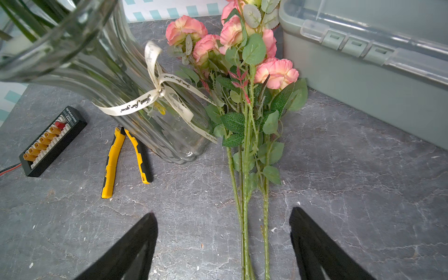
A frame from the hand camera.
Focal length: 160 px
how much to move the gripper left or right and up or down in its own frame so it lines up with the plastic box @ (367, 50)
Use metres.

right 0.136 m; up 0.088 m

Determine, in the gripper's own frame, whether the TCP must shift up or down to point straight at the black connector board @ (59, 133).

down

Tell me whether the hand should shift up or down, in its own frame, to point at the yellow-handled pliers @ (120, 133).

down

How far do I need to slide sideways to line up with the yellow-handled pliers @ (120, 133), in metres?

left 0.199 m

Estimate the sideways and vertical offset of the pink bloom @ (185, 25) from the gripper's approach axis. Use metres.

left 0.063 m; up 0.126 m

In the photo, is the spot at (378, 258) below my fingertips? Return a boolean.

true

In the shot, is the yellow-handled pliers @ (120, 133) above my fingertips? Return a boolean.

true

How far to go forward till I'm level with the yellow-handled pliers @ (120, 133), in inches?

8.4 in

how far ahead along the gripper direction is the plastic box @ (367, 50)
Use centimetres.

10.2 cm

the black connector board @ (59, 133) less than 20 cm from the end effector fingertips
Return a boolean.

false

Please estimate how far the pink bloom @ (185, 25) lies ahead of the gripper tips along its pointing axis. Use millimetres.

264 mm

